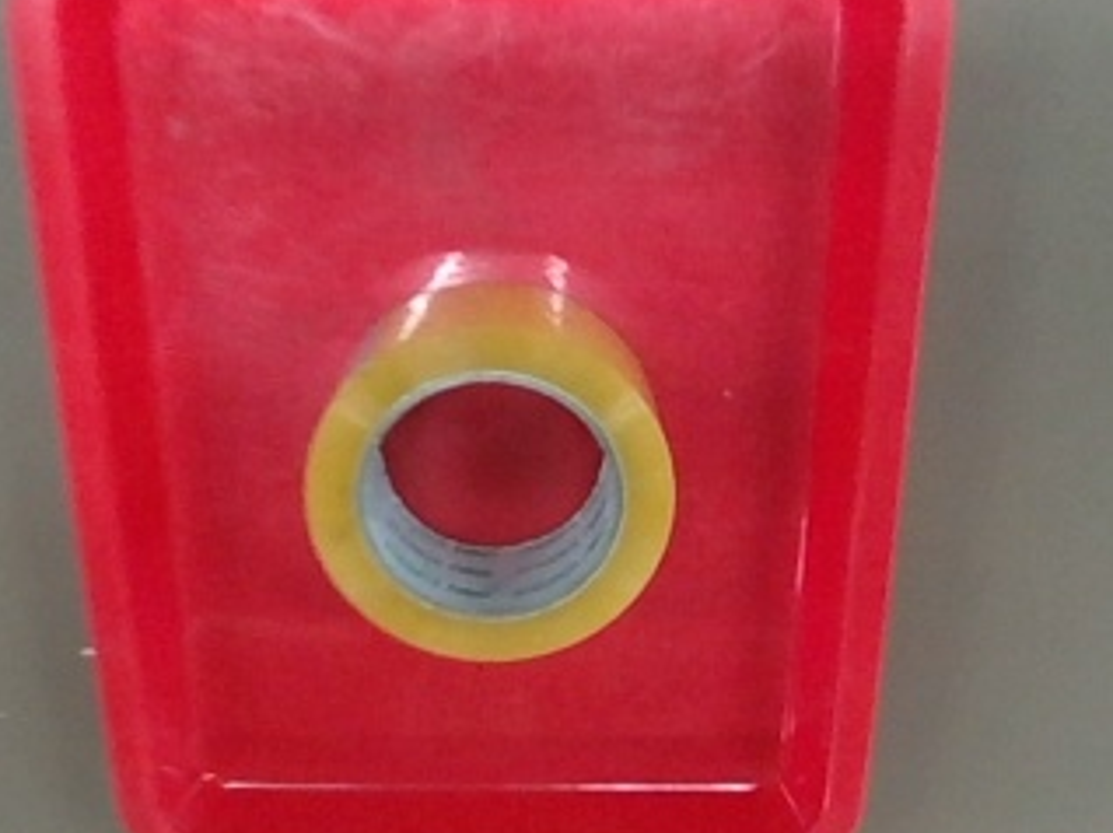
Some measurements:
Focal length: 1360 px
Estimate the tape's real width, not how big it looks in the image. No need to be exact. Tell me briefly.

Probably around 11 centimetres.

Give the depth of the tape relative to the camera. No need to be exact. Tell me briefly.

Looks like 43 centimetres.

